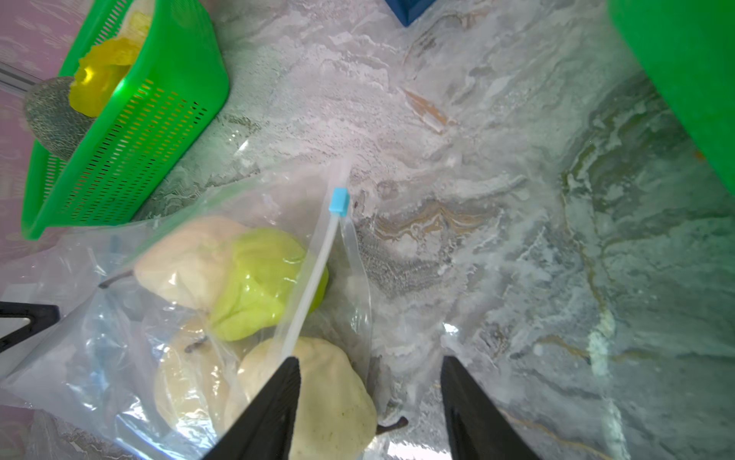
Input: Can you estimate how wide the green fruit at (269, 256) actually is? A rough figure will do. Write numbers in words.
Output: forty-four millimetres
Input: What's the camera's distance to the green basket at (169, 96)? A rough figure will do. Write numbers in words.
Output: two hundred eighty-six millimetres
